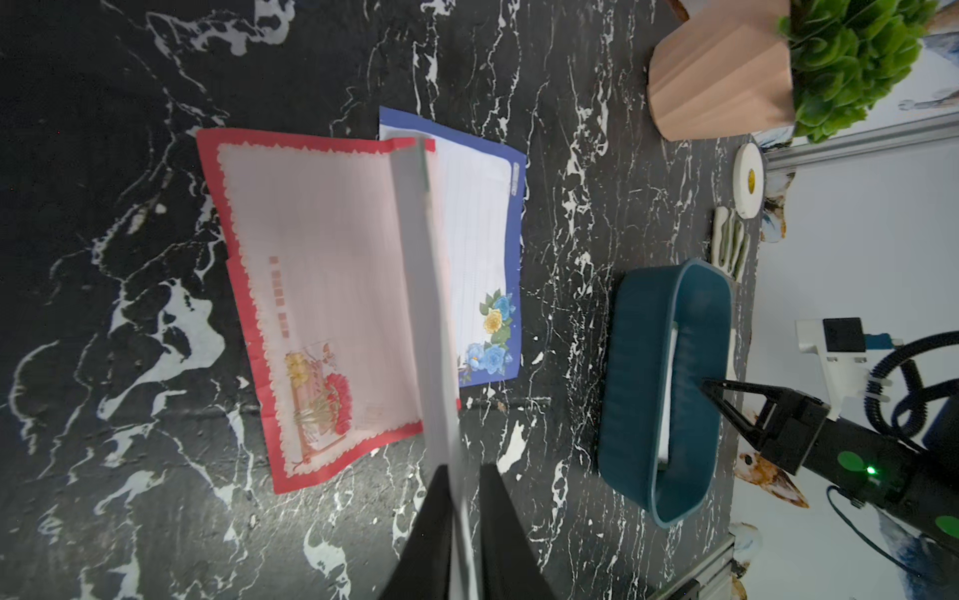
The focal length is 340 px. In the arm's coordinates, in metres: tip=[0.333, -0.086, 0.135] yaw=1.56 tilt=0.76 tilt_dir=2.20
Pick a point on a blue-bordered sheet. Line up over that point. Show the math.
Blue-bordered sheet: pixel (477, 234)
Where the gripper would land: (343, 383)
Offset right in the image ≈ 0.094 m
Offset up in the image ≈ 0.084 m
Image right, in the arm's axes = (cos(yaw), sin(yaw)) = (cos(1.56), sin(1.56)) = (0.011, 1.000)
Image up, in the arm's axes = (-sin(yaw), cos(yaw)) = (-1.000, 0.011)
Move = offset right × image right + offset up × image up = 0.094 × (0.011, 1.000) + 0.084 × (-1.000, 0.011) = (-0.083, 0.095) m
Goal = tip + move = (0.333, -0.086) + (-0.083, 0.095) = (0.250, 0.009) m
Length of the move = √((-0.083)² + 0.095²) = 0.126 m
Lined up to begin with (within 0.02 m)? 0.126 ≥ 0.02, so no
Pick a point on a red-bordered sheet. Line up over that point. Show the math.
Red-bordered sheet: pixel (311, 291)
Where the gripper would land: (343, 383)
Offset right in the image ≈ -0.016 m
Offset up in the image ≈ 0.049 m
Image right, in the arm's axes = (cos(yaw), sin(yaw)) = (cos(1.56), sin(1.56)) = (0.011, 1.000)
Image up, in the arm's axes = (-sin(yaw), cos(yaw)) = (-1.000, 0.011)
Move = offset right × image right + offset up × image up = -0.016 × (0.011, 1.000) + 0.049 × (-1.000, 0.011) = (-0.049, -0.015) m
Goal = tip + move = (0.333, -0.086) + (-0.049, -0.015) = (0.284, -0.101) m
Length of the move = √((-0.049)² + (-0.015)²) = 0.051 m
Lined up to begin with (within 0.02 m)? 0.051 ≥ 0.02, so no
